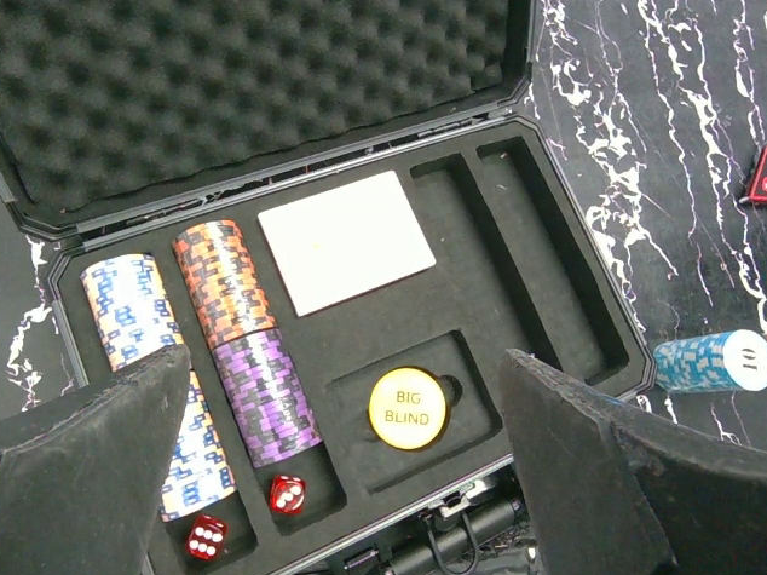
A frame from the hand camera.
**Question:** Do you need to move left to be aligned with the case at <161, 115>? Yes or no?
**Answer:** Yes

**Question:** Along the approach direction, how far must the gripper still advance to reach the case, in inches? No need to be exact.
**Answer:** Roughly 7 in

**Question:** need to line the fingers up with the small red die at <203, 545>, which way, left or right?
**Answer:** Left

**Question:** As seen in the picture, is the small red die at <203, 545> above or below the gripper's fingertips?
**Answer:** Below

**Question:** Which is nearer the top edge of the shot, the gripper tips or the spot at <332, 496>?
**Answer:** The gripper tips

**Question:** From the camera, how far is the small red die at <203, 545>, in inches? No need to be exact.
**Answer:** Roughly 11 in

